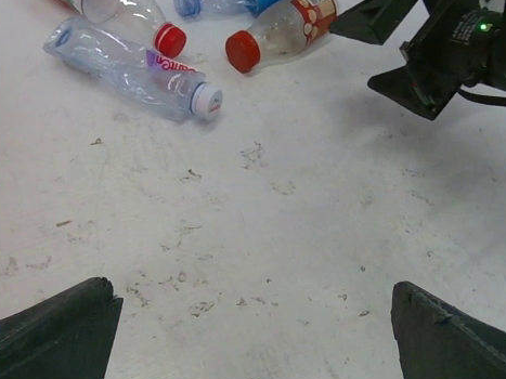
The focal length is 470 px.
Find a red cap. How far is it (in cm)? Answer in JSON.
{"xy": [242, 50], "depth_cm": 51.0}
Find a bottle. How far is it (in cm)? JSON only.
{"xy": [297, 18], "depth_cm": 52.7}
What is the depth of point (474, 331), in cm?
9.8
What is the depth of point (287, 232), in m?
0.447
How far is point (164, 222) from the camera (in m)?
0.423
